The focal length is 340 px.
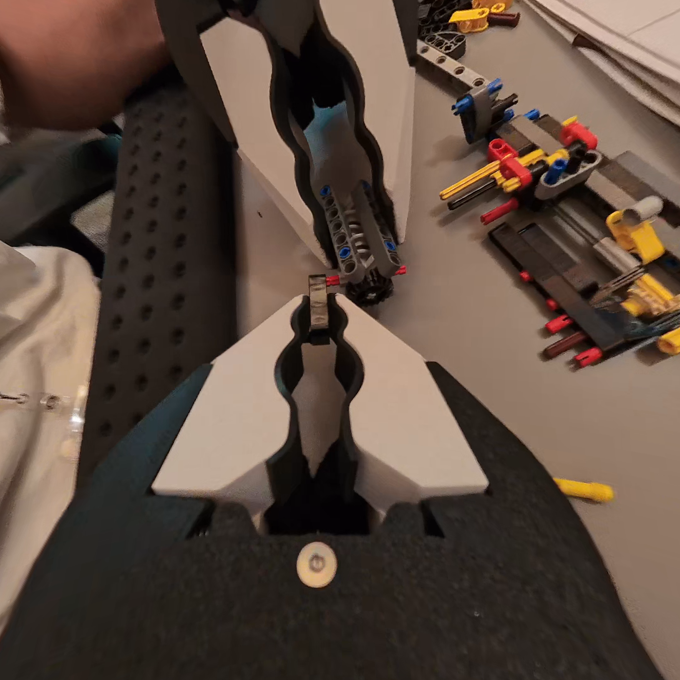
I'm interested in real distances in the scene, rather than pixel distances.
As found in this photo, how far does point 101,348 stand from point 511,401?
22.3 centimetres

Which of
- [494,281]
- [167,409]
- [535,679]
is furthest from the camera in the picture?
[494,281]

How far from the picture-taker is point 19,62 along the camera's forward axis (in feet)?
0.772

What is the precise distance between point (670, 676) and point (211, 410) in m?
0.154

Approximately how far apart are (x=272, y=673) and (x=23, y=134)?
43.3 centimetres

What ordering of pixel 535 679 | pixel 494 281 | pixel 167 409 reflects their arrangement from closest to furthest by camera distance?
pixel 535 679
pixel 167 409
pixel 494 281

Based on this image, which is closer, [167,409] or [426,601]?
[426,601]

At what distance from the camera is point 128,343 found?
191 mm

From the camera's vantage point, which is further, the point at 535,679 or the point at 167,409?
the point at 167,409

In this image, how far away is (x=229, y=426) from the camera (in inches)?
2.96

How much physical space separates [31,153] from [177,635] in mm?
1556

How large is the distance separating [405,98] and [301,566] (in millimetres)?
149

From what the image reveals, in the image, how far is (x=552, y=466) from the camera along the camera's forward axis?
0.427 ft

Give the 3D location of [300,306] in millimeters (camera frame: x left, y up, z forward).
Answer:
(15, 12, 122)

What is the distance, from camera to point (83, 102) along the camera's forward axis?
263 millimetres

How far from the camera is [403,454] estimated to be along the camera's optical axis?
7.1cm

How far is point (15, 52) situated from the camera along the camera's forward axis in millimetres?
232

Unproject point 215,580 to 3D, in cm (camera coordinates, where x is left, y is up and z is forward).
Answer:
(1.8, -3.4, 4.8)

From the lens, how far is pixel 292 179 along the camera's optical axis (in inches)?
5.40

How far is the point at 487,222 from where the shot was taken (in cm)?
15.8

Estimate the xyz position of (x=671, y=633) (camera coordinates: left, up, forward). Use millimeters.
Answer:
(-99, -88, 108)

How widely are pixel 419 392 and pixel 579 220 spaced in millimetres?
118
